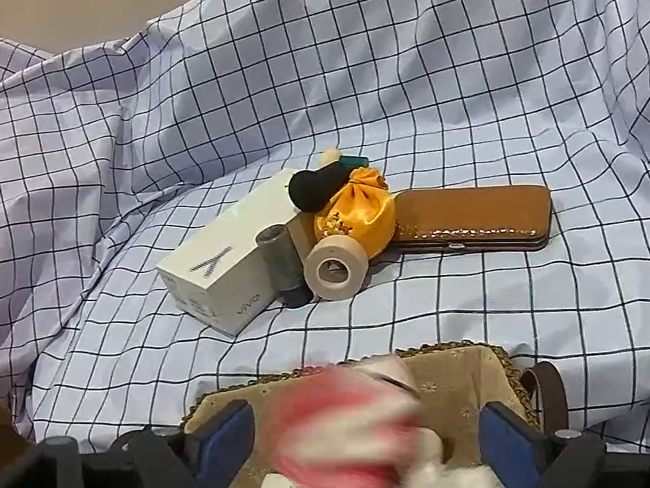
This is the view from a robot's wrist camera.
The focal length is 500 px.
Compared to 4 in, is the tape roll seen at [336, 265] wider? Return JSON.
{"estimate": false}
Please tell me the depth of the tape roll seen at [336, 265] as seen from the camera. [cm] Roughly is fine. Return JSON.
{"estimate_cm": 41}
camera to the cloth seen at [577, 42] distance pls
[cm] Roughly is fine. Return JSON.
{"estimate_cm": 50}
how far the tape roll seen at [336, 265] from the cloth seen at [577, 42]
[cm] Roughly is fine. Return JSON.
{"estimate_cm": 39}
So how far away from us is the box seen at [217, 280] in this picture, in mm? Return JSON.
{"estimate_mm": 393}
